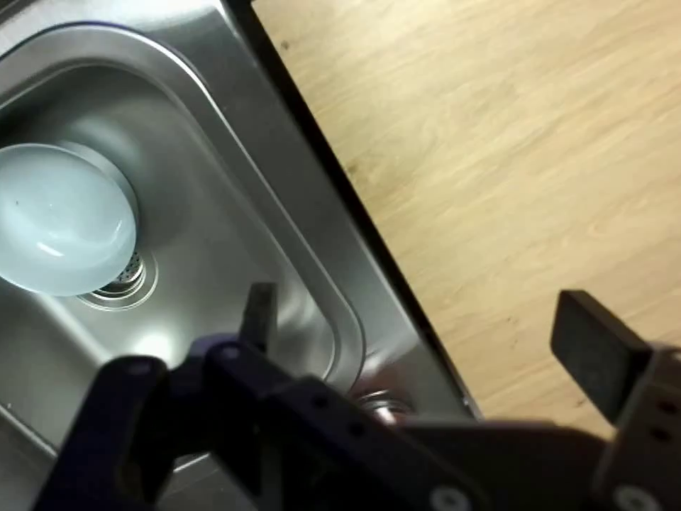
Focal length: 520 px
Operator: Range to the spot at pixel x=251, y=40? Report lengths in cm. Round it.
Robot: approximately 44 centimeters
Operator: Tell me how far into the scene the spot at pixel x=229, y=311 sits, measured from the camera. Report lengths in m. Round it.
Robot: approximately 0.67 meters
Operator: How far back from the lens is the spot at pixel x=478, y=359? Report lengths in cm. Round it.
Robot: approximately 58 centimeters
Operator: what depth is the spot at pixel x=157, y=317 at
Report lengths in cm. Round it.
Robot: approximately 66 centimeters
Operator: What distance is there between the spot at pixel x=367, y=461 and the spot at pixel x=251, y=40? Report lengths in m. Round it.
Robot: approximately 0.42 meters
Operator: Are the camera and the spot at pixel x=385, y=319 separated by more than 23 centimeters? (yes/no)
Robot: yes
